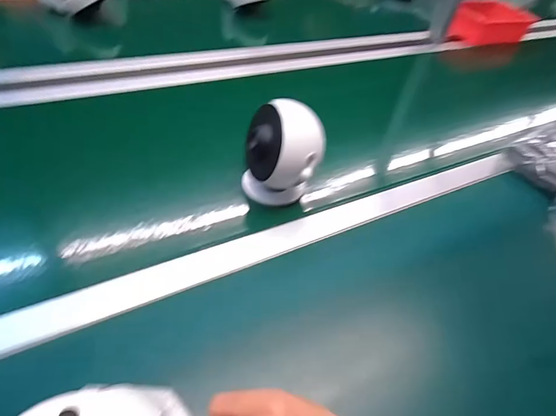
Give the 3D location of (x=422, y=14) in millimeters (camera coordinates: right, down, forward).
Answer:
(587, -786, 1410)

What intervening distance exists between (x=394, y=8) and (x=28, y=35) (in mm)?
1352

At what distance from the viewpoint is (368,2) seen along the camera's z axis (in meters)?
1.449

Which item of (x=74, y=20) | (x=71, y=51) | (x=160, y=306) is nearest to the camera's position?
(x=160, y=306)

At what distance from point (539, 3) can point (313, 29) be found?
1.234 m

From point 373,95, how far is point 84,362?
3.681 ft

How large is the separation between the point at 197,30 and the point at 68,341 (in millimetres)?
923

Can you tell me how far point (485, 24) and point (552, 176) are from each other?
2.503 ft

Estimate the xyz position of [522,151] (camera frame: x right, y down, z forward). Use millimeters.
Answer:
(429, -99, 610)

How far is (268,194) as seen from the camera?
51.0 cm

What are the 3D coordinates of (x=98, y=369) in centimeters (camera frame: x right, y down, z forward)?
(-19.4, 17.5, 37.5)

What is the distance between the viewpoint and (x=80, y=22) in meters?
0.827

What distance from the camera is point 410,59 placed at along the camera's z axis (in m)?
1.124

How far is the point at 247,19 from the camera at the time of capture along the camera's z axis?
3.371 ft

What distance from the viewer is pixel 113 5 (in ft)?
2.753

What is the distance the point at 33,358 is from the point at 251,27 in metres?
0.991

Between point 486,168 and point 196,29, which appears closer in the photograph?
point 486,168

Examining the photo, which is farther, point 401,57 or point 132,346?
point 401,57

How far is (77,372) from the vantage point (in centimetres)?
35.9

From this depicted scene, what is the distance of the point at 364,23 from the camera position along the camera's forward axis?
1.529 meters

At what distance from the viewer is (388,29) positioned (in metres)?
1.510

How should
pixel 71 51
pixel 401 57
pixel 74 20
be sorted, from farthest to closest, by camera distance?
pixel 401 57
pixel 71 51
pixel 74 20
